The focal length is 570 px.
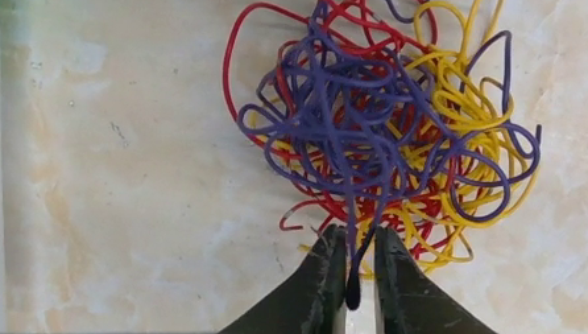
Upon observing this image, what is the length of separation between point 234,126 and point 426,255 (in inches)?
3.73

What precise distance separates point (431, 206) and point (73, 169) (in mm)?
144

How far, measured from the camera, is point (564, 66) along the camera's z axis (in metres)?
0.219

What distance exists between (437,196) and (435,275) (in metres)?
0.061

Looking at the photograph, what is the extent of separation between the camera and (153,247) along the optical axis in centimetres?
24.4

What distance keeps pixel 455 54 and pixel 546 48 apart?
4.0 cm

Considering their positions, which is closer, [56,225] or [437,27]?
[437,27]

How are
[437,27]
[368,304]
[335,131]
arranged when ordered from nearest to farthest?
1. [335,131]
2. [437,27]
3. [368,304]

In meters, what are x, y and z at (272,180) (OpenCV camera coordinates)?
(-0.008, 0.005, 0.236)

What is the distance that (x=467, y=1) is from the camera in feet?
0.715

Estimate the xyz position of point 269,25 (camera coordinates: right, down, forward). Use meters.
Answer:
(-0.009, -0.055, 0.225)

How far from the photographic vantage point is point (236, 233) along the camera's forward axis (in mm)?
241

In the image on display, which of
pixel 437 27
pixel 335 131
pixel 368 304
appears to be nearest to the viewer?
pixel 335 131

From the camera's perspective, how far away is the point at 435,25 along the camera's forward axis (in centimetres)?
21.9

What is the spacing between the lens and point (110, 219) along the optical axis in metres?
0.243

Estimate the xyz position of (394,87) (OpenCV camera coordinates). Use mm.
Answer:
(35, -27, 191)

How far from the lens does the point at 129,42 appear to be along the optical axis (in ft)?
0.756

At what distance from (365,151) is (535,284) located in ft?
0.358

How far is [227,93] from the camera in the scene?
230 millimetres

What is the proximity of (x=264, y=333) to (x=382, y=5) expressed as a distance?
17.0cm

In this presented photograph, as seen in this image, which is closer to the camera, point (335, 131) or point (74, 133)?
point (335, 131)

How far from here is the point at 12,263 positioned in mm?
250

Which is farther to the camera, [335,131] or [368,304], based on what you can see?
[368,304]
